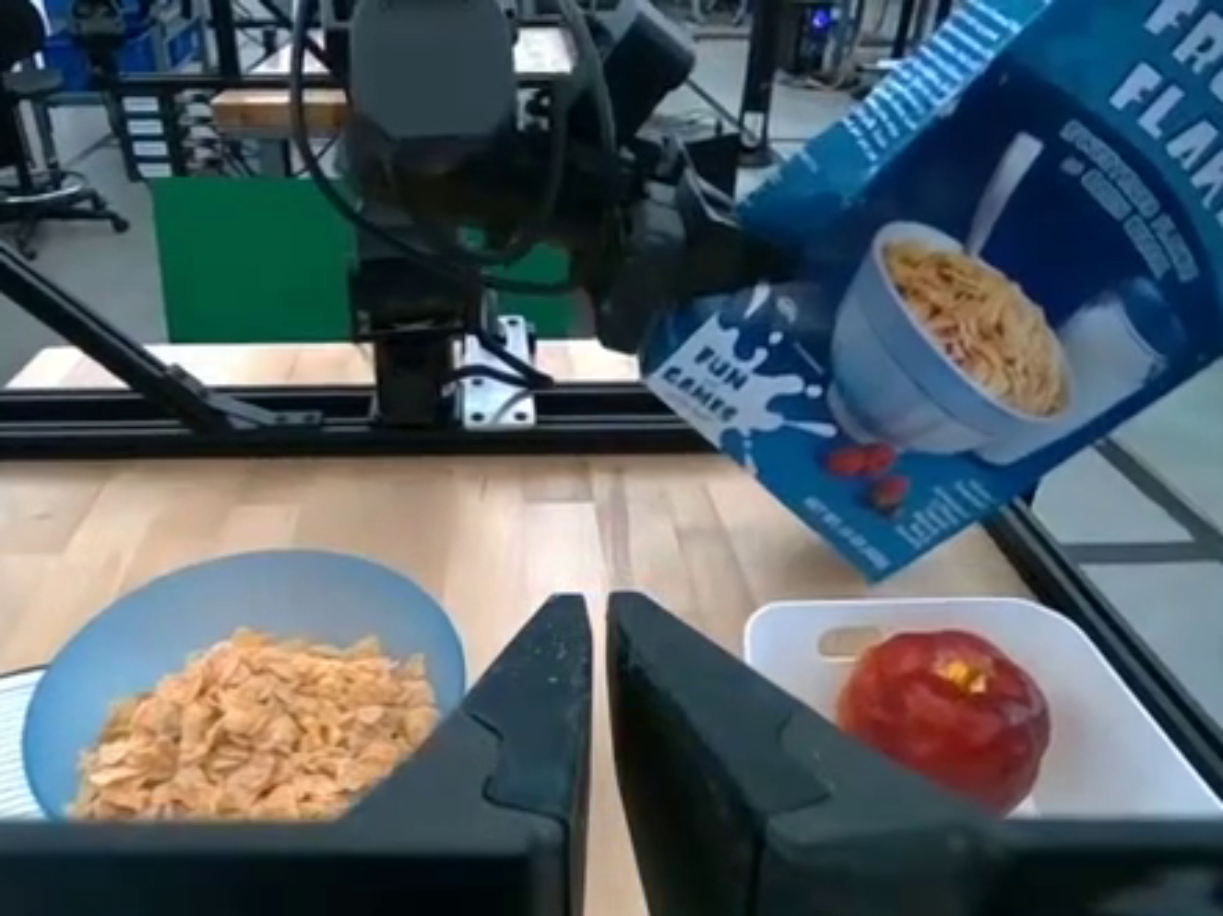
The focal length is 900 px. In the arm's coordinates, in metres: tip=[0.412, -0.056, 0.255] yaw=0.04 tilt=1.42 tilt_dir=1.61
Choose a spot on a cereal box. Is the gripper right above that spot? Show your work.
Cereal box: at (1097, 272)
Spot straight below the gripper: below the image
Error right in the image ~ 0.241 m
Error up in the image ~ 0.288 m
Image right, in the arm's axes = (cos(yaw), sin(yaw)) = (cos(0.04), sin(0.04)) = (0.999, 0.040)
Image up, in the arm's axes = (-sin(yaw), cos(yaw)) = (-0.040, 0.999)
Move = error right * image right + error up * image up = 0.241 * (0.999, 0.040) + 0.288 * (-0.040, 0.999) = (0.229, 0.297) m
Target = tip + move = (0.412, -0.056) + (0.229, 0.297) = (0.641, 0.241) m
Length of the move = sqrt(0.229**2 + 0.297**2) = 0.375 m
Lined up (within 0.02 m)? 0.375 >= 0.02, so no
